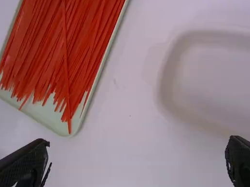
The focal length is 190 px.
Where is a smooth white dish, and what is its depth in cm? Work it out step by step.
Position in the image: (167, 82)
Edge pixels: (222, 133), (233, 31)
Size in pixels = √((233 − 222)² + (133 − 31)²) = 103 px
Physical size ≈ 13.9 cm
Depth = focal length × physical size / size in pixels = 190 × 13.9 / 103 = 25.6 cm
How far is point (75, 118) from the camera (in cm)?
34.6
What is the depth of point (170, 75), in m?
0.285
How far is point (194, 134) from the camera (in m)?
0.277
